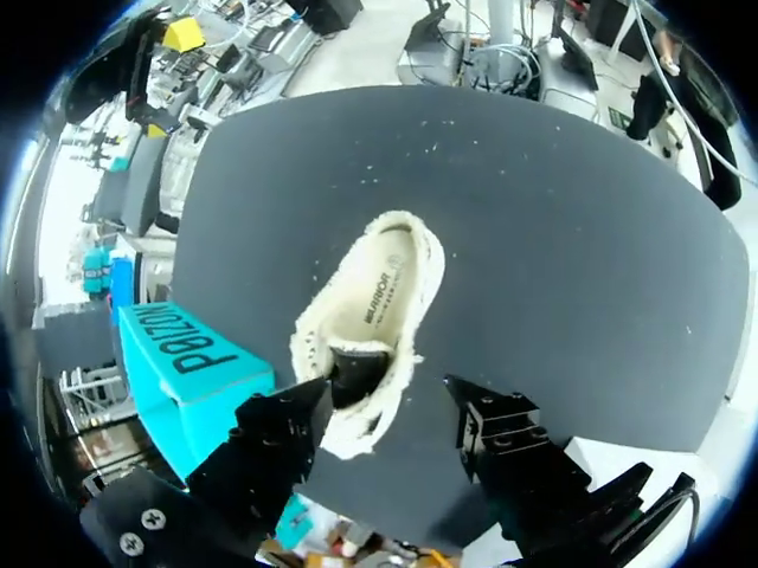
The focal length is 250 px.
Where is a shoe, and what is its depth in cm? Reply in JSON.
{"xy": [393, 290], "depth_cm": 22.8}
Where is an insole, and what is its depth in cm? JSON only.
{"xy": [383, 269], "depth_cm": 22.9}
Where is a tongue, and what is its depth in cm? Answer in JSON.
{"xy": [361, 363], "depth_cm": 17.8}
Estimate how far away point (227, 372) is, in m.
0.26
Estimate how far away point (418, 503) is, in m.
0.26
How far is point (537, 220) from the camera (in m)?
0.20
